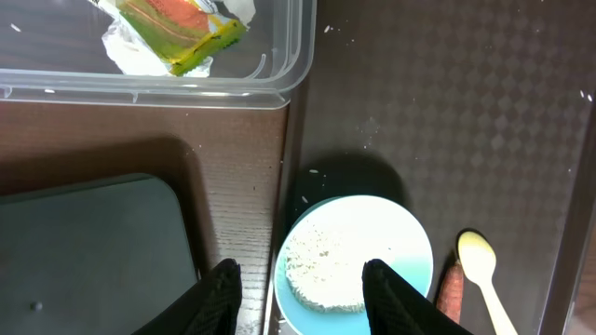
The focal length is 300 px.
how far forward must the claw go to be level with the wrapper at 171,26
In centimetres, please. Something like 12.9 centimetres.
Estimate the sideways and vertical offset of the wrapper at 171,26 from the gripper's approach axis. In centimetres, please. It's 7.7 centimetres left and 6.9 centimetres up.
